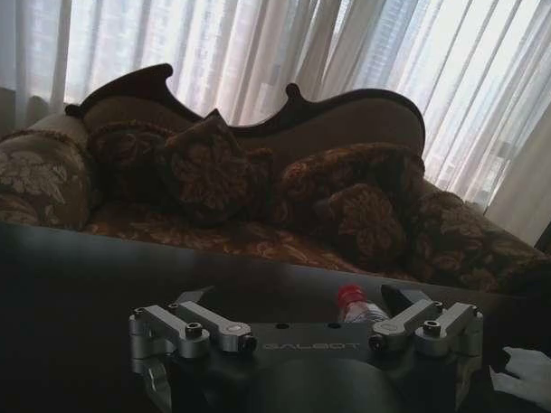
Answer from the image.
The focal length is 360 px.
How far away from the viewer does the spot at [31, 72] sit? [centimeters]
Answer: 186.4 cm
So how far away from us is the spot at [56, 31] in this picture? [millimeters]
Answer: 1812 mm
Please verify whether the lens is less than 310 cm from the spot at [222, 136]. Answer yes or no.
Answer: yes
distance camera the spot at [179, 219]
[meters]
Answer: 1.309 m
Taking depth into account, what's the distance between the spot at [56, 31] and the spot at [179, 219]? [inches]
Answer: 51.1 in
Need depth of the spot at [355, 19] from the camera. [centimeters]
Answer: 212.3 cm
